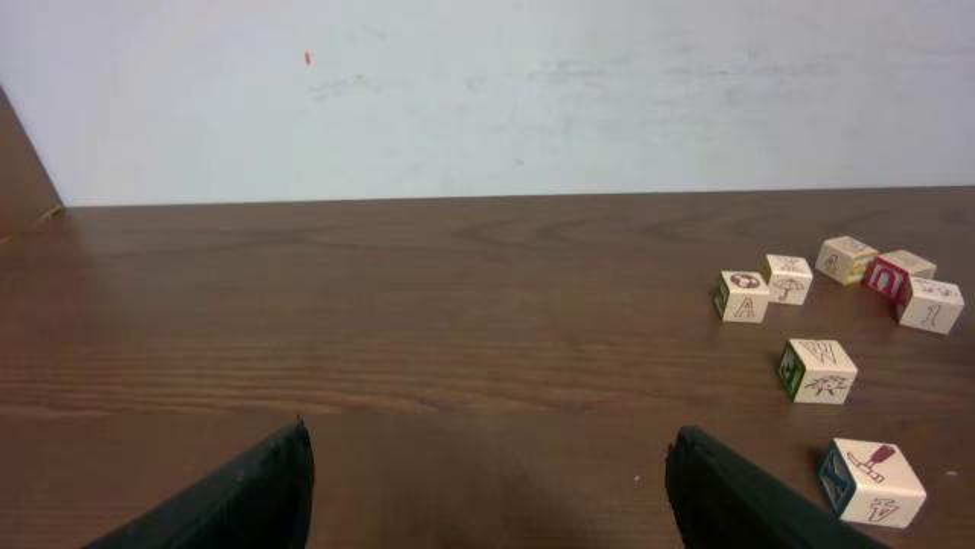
The end effector reaches the white block @ (872, 485) with its fingertips after moving 0.184 m right, 0.122 m down and 0.096 m forward.
